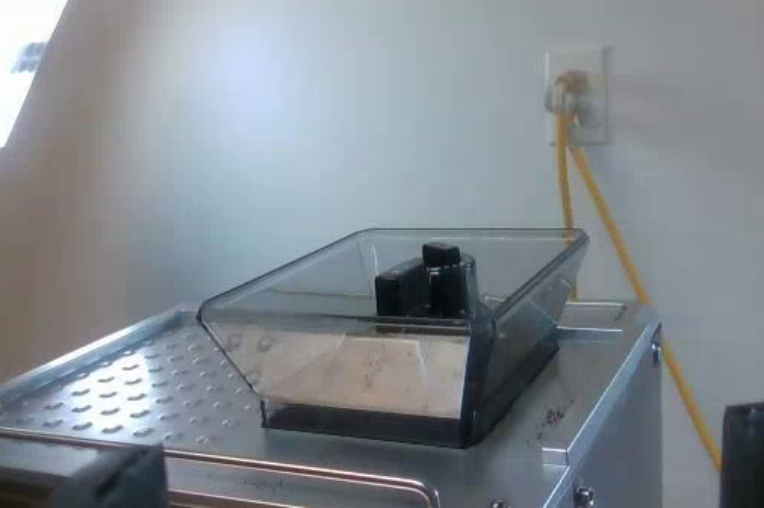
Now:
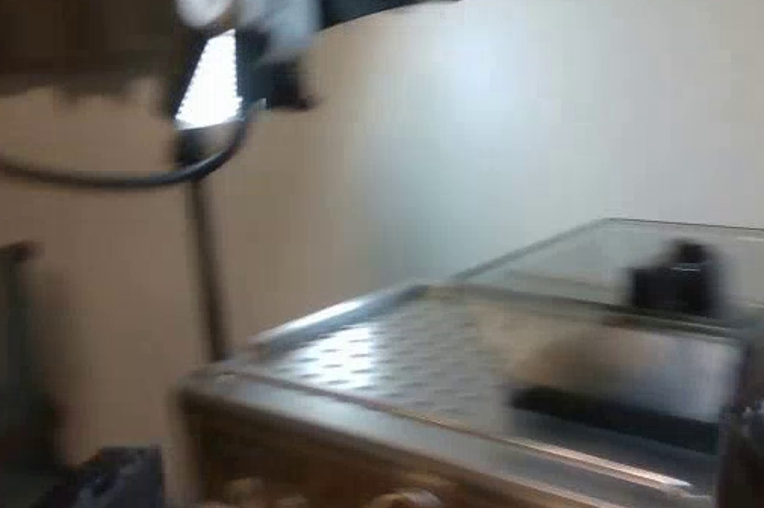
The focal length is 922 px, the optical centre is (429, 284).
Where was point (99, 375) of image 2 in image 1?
out of view
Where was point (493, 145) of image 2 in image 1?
[264, 164]
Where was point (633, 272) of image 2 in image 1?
[385, 280]
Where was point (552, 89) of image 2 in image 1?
[317, 106]
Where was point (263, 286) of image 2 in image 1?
[28, 330]
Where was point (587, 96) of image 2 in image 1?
[352, 110]
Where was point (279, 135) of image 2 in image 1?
[31, 166]
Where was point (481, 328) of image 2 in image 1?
[233, 351]
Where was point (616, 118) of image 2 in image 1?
[382, 131]
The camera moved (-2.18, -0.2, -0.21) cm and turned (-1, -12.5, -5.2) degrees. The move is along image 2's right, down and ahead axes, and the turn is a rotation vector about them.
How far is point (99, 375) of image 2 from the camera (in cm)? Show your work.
Match in image 1: out of view, so can't triangulate
Depth ≈ 212.7 cm
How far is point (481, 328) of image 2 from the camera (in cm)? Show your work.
Match in image 1: (233, 351)
Lens distortion: small
Without the rotation = (233, 351) rotated by (1, 12.5, 5.2) degrees = (432, 325)
Disparity in x = 432 - 481 = -49 px
Pixels from centre = 432 - 429 = 3 px
Depth = (focal length × move right - pixels from centre × move ahead) / disparity = (922 × (-2.18) - 3 × (-0.21)) / (-49) = (-2009.96 - (-0.63)) / (-49) = -2009.33 / (-49) = 41.0 cm
